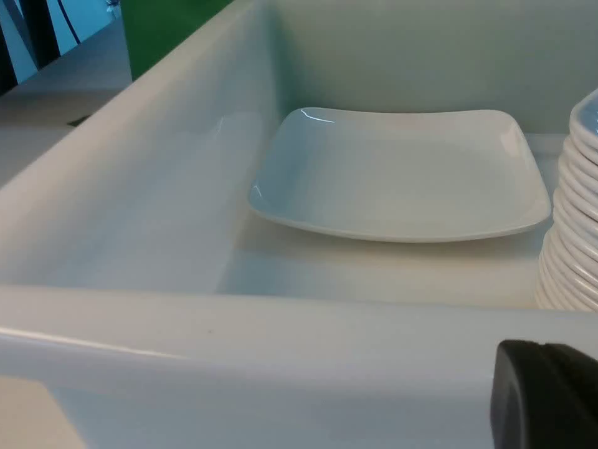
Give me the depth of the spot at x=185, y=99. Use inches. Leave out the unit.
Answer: 15
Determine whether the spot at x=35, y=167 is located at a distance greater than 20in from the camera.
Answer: no
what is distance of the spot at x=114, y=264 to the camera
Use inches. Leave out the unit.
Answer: 11
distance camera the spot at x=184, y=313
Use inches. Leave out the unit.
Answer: 7
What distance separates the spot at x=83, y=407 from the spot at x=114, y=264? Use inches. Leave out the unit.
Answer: 3
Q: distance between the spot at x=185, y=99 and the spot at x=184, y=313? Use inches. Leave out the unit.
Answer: 9
